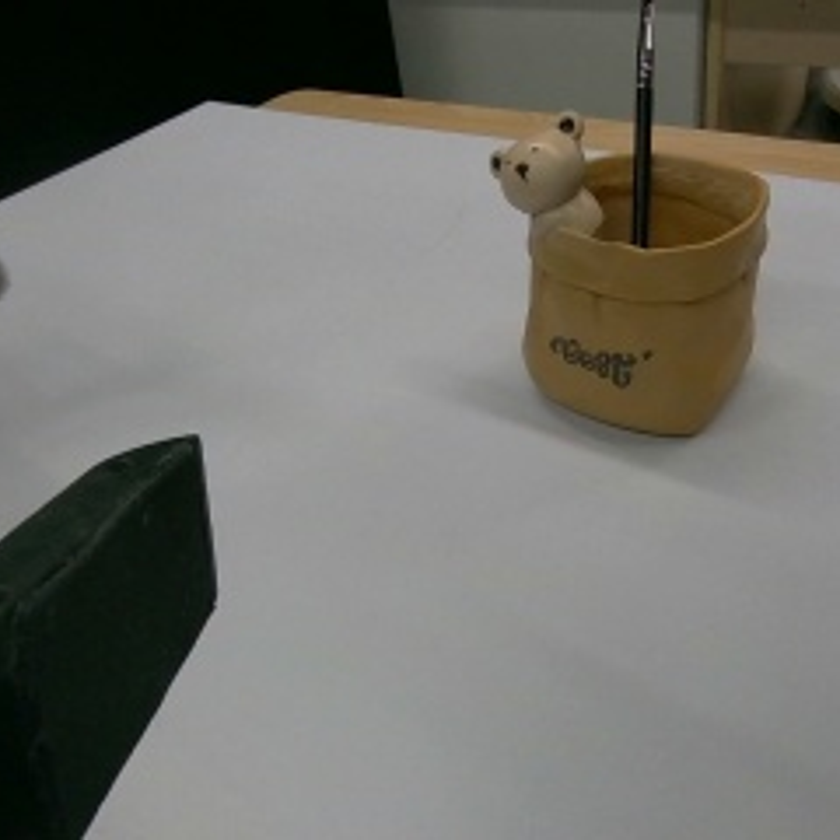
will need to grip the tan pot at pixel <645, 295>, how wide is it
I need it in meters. Somewhere near 0.074 m.
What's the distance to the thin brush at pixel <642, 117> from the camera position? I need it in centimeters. About 26.8 cm from the camera.
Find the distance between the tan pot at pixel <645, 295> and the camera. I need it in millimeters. About 233 mm from the camera.
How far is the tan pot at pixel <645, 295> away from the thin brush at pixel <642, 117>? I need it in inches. Just about 3.1 in.
